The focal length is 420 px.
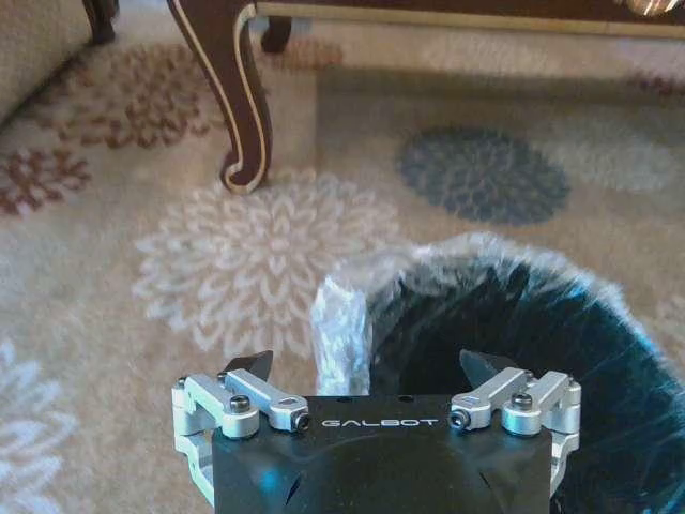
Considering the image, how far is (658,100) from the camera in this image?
1.22 metres

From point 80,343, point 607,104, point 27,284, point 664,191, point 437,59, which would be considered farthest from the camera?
point 437,59

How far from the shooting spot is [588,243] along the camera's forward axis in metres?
0.76

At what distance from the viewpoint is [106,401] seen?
19.69 inches

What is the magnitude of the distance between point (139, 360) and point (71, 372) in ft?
0.26

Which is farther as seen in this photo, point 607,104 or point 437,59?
point 437,59

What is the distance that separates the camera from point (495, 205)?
82.0 cm

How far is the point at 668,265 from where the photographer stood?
28.81 inches

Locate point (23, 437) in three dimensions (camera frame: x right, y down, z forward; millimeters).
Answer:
(-358, 194, 465)

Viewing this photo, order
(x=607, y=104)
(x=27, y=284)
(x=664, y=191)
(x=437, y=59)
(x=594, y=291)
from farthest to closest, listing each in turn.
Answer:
(x=437, y=59), (x=607, y=104), (x=664, y=191), (x=27, y=284), (x=594, y=291)

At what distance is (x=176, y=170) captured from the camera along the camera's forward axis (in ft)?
2.73

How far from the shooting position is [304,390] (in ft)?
1.73

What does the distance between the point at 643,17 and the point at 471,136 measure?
41.4cm

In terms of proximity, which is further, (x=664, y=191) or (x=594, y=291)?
(x=664, y=191)

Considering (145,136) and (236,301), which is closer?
(236,301)

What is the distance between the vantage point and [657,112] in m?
1.16

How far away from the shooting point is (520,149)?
97.4cm

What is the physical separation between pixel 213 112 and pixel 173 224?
407 mm

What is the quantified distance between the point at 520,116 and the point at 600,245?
0.49 meters

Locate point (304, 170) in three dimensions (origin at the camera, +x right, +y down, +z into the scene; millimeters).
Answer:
(-82, -187, 858)

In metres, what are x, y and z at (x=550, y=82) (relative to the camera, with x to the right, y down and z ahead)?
(0.616, -0.539, 1.257)

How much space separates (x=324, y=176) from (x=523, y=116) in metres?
0.60

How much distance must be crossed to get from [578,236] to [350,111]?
59.7 cm
